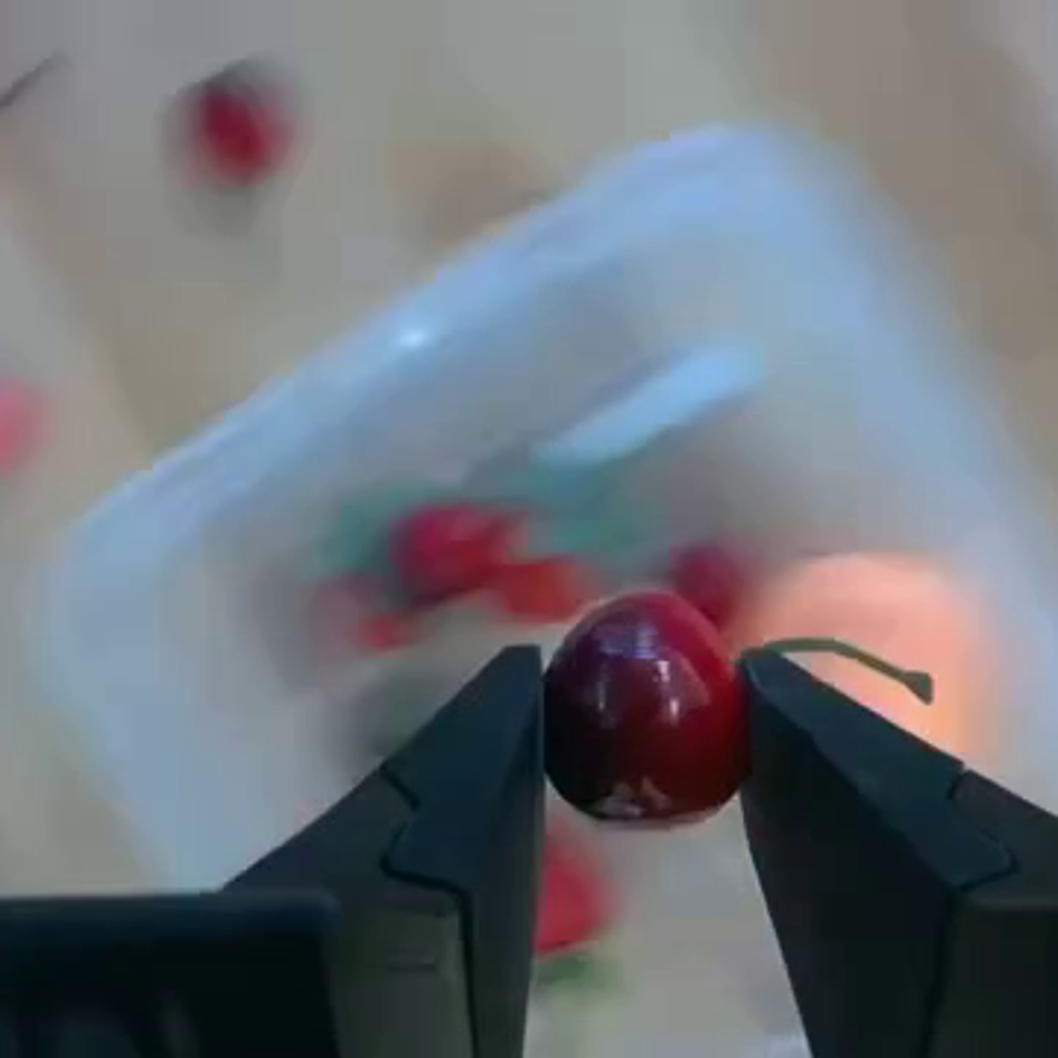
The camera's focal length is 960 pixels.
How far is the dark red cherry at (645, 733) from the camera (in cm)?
10.2
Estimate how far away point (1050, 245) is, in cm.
22.3
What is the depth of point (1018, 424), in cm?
22.9
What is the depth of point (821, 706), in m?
0.088
